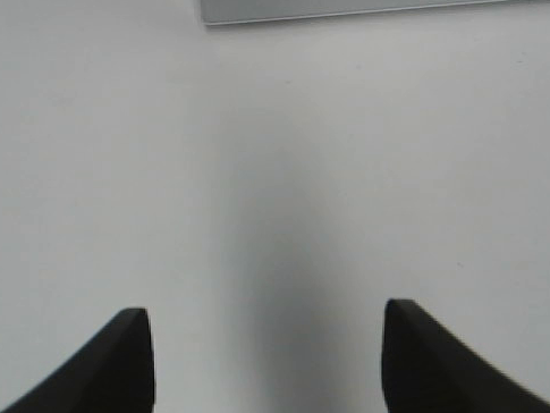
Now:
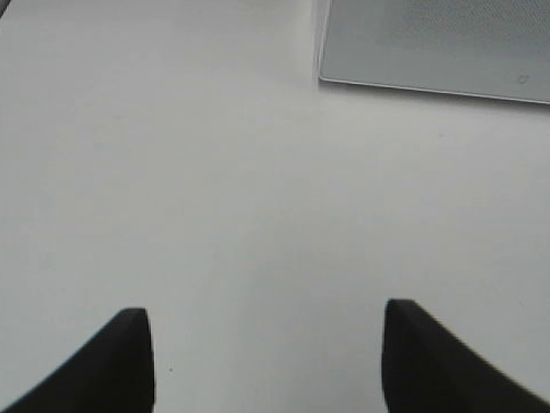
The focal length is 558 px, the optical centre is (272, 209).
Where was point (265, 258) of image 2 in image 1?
[191, 279]
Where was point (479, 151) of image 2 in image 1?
[400, 83]
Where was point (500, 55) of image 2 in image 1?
out of view
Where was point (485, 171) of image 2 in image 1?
[409, 110]
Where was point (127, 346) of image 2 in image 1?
on the gripper
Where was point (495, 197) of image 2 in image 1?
[420, 143]
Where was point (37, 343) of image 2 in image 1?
out of view
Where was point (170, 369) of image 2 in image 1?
out of view
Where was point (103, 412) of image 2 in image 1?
on the gripper
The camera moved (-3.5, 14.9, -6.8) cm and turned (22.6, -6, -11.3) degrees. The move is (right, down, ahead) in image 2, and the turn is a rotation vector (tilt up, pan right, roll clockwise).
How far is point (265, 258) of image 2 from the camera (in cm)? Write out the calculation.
Same point in image 1: (191, 279)
Lens distortion: small
With the camera's turn undone = (191, 279) rotated by (-22.6, 6, 11.3) degrees = (206, 509)
Parallax in y = 509 - 258 = 251 px
Pixels from centre = 509 - 209 = 300 px
Depth = (focal length * move down - pixels from centre * move ahead) / parallax = (558 * 14.9 - 300 * (-6.8)) / 251 = (8314.2 - (-2040)) / 251 = 10354.2 / 251 = 41.3 cm
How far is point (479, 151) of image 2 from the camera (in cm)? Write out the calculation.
Same point in image 1: (400, 83)
Lens distortion: small
With the camera's turn undone = (400, 83) rotated by (-22.6, 6, 11.3) degrees = (464, 339)
Parallax in y = 339 - 151 = 188 px
Pixels from centre = 339 - 209 = 130 px
Depth = (focal length * move down - pixels from centre * move ahead) / parallax = (558 * 14.9 - 130 * (-6.8)) / 188 = (8314.2 - (-884)) / 188 = 9198.2 / 188 = 48.9 cm
